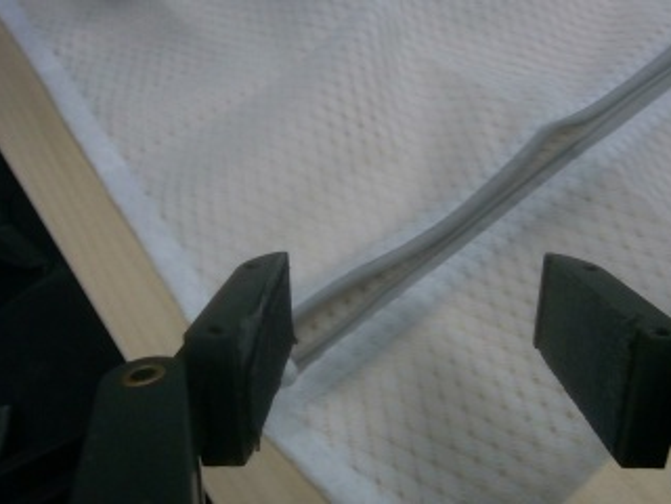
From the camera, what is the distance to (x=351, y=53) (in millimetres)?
204

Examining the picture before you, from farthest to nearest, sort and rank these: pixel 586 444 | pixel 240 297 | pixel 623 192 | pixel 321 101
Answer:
pixel 321 101, pixel 623 192, pixel 586 444, pixel 240 297

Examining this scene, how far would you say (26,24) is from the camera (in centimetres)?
24.5

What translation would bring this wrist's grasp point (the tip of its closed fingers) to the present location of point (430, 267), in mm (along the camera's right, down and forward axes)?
(16, -1, 48)

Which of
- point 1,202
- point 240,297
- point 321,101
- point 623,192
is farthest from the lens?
point 1,202

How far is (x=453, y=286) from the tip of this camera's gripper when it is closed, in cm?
5.0

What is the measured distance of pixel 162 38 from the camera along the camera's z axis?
0.226 m

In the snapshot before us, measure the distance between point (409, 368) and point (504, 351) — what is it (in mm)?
31

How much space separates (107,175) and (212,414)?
0.503 ft

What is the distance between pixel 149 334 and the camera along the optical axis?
6.48 inches

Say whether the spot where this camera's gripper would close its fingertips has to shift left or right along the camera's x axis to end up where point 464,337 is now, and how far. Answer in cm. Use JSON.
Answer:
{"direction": "right", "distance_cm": 2.5}

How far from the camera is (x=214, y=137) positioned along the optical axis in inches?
7.68

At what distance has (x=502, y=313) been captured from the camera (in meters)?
0.149

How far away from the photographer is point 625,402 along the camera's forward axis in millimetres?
69

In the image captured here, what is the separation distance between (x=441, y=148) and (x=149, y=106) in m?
0.129

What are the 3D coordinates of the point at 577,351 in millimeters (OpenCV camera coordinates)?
(46, 19, 83)

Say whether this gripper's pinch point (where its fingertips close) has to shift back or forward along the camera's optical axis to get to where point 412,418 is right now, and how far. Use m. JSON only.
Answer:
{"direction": "forward", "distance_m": 0.029}

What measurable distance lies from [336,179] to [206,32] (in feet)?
0.356

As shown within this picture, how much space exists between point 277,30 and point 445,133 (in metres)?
0.098

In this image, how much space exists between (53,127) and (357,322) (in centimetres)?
16.3

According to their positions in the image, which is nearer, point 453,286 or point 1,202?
point 453,286

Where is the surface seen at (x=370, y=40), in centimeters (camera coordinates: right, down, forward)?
(1.6, -9.6, 20.5)

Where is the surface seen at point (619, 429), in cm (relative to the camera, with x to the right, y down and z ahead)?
(4.6, 2.9, 7.1)

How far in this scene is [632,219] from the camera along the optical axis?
0.155 metres

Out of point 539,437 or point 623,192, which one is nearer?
point 539,437

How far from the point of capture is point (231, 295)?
0.081m

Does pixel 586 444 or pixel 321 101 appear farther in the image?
pixel 321 101
